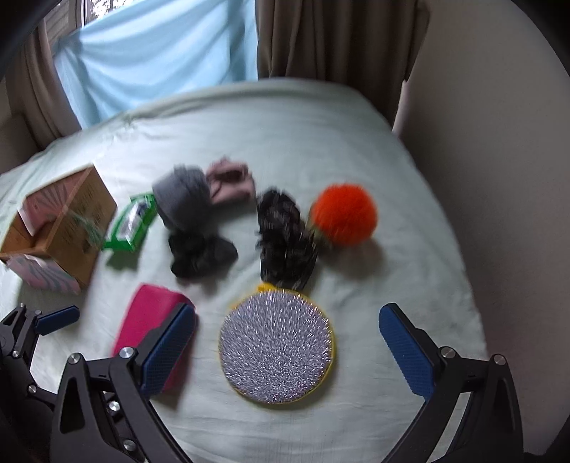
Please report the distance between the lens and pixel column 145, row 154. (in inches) 15.1 in.
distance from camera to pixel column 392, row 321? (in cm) 9.5 cm.
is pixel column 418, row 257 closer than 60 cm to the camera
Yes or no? Yes.
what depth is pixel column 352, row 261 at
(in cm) 22.9 cm.
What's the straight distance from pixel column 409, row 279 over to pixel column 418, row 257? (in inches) 1.4 in.
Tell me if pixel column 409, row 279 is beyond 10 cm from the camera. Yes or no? Yes.
